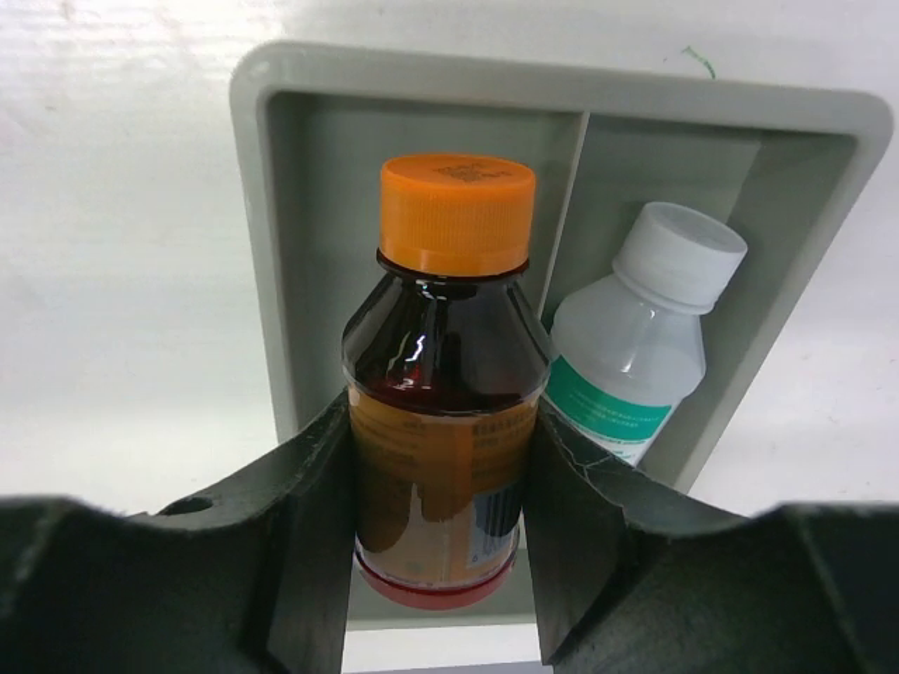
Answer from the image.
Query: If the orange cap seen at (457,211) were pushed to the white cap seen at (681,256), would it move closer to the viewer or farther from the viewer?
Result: Farther
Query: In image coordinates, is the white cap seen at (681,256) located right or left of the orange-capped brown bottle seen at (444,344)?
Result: Right
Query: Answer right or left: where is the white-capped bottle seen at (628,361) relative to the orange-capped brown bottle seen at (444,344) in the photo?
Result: Right
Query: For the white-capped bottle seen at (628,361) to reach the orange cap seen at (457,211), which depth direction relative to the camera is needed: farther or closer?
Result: Closer
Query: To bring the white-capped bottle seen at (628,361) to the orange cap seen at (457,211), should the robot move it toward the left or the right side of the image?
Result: Left
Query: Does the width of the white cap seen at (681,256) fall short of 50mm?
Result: Yes
